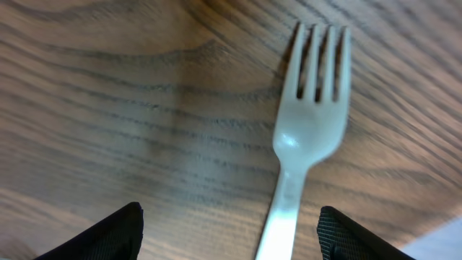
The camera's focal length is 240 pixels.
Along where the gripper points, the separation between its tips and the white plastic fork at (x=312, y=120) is 0.6 centimeters.
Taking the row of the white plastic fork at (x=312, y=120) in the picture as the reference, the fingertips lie below it.
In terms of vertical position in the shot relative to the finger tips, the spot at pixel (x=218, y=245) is further down.
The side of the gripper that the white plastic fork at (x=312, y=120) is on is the right.
